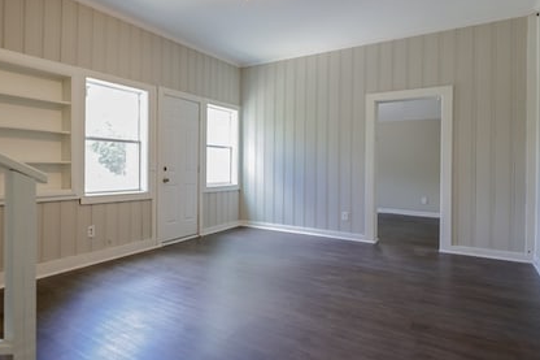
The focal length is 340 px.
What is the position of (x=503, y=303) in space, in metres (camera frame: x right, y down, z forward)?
(1.82, 0.98, 3.12)

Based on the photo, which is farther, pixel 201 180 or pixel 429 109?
pixel 429 109

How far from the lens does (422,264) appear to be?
13.6 feet

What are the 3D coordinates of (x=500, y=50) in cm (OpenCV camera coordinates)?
(263, -154, 444)

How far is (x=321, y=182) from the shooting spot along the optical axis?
5445mm

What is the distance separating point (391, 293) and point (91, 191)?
3183 mm

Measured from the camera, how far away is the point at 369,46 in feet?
16.5

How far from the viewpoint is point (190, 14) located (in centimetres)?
385

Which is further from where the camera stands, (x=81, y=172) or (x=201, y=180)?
(x=201, y=180)

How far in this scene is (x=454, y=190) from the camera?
4704mm

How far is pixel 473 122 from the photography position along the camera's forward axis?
4611mm

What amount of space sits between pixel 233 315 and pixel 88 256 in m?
1.95

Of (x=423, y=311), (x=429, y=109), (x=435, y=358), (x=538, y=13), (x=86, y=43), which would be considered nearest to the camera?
(x=435, y=358)

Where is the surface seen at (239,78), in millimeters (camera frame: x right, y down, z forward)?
(-589, -1815, 6011)

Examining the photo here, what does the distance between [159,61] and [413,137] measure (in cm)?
601

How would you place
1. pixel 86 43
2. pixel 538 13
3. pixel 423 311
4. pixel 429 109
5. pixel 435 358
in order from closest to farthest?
pixel 435 358 → pixel 423 311 → pixel 86 43 → pixel 538 13 → pixel 429 109

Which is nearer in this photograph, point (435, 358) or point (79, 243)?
point (435, 358)

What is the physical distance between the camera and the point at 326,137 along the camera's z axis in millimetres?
5379

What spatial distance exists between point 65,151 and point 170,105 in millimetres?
1611

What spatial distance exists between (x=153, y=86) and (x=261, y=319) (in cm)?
313

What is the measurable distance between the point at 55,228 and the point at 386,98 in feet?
14.6

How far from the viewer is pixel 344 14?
4046mm

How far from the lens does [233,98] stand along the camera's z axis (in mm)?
5846
